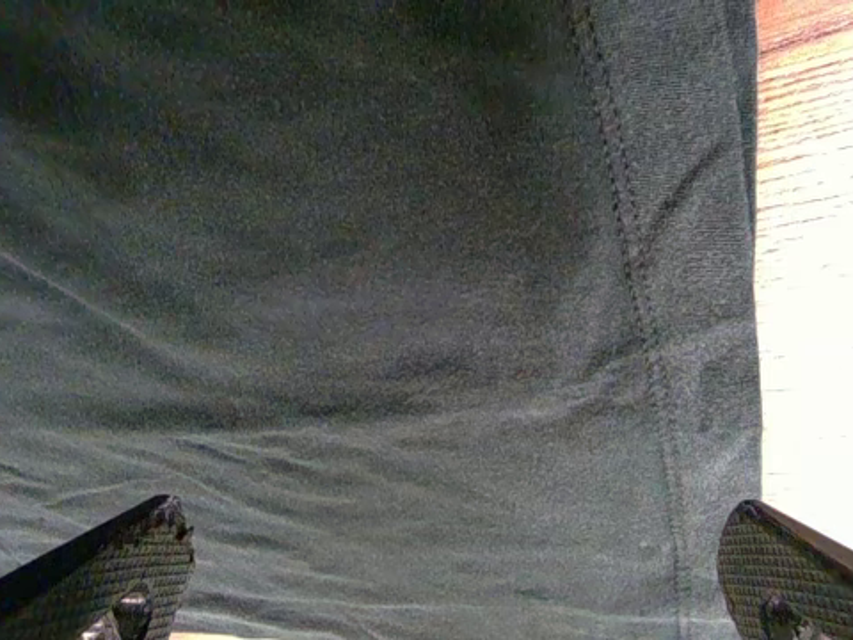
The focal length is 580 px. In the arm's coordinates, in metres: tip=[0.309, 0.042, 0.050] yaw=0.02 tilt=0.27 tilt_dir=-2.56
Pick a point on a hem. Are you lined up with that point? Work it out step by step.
Hem: at (674, 358)
Going straight down, the gripper lands at: (508, 336)
Error right in the picture ≈ 0.039 m
Error up in the picture ≈ -0.001 m
Picture right, in the arm's axes = (cos(yaw), sin(yaw)) = (cos(0.02), sin(0.02)) = (1.000, 0.020)
Picture up, in the arm's axes = (-sin(yaw), cos(yaw)) = (-0.020, 1.000)
Move = error right × picture right + error up × picture up = 0.039 × (1.000, 0.020) + (-0.001) × (-0.020, 1.000) = (0.039, 0.000) m
Target = tip + move = (0.309, 0.042) + (0.039, 0.000) = (0.348, 0.042) m
Length of the move = √(0.039² + 0.000²) = 0.039 m
Lined up (within 0.02 m)? 0.039 ≥ 0.02, so no
